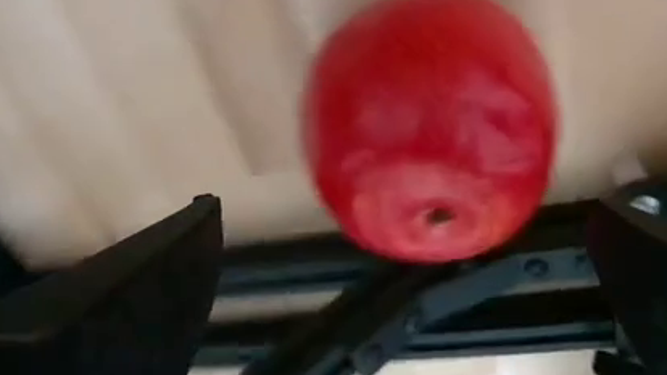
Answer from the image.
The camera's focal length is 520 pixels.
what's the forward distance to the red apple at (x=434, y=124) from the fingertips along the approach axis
2.4 centimeters

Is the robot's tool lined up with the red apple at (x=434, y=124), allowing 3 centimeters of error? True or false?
true

